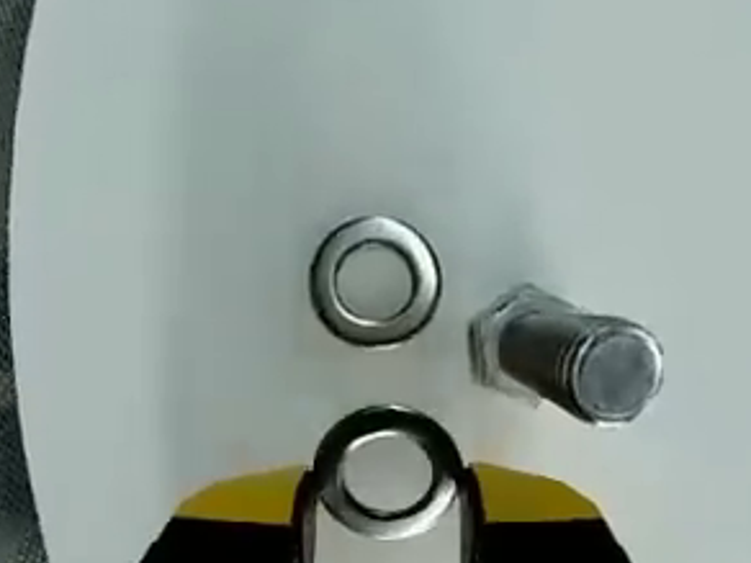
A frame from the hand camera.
> Compared to 8.8 cm, is the washer at [366, 232] wider? (Y/N)
N
